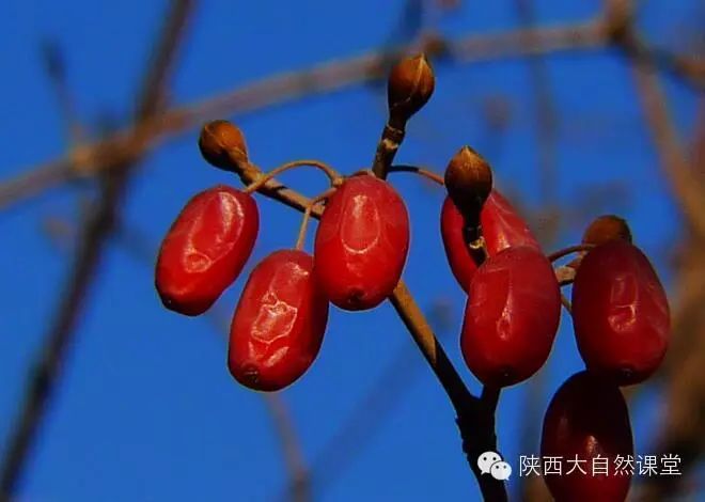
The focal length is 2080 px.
### Is the point at column 60, row 336 nearer the camera than the cluster of red berries near column 284, row 273 is? Return JSON.
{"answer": false}

### Q: distance between the point at column 515, row 296 and the flower bud near column 468, row 182, in mm? Roughly is fine. Return JSON.
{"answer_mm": 12}

### I'm wondering how far the shiny red fruit near column 620, row 313 is from the cluster of red berries near column 284, row 273. Report lengths in mm. Roughly is fine. Return JSON.
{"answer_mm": 37}

### Range to the flower bud near column 468, row 182, in mm? Roughly is fine. Return JSON.
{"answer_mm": 205}

### Check: the shiny red fruit near column 620, row 313 nearer than 510 mm to camera? Return JSON.
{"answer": true}

### Need depth of the point at column 515, row 296 from the camera. Report lengths in mm. Roughly is fine. Return JSON.
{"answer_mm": 206}

